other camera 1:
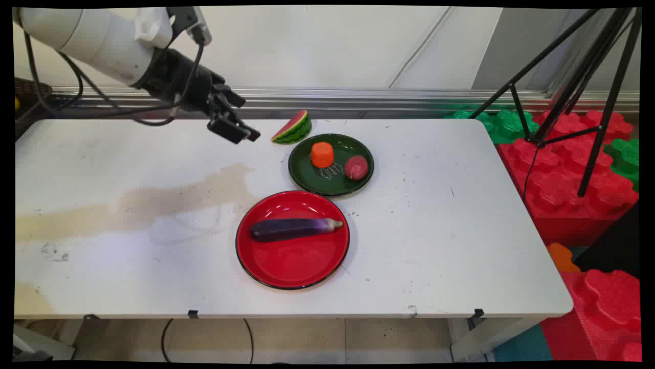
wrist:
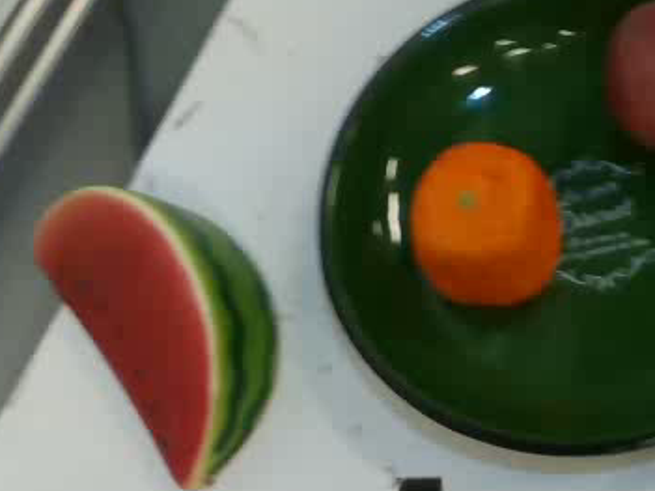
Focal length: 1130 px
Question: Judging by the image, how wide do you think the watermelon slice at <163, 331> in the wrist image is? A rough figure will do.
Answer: Roughly 8cm.

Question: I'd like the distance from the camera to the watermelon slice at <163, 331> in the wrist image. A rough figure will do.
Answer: Roughly 47cm.

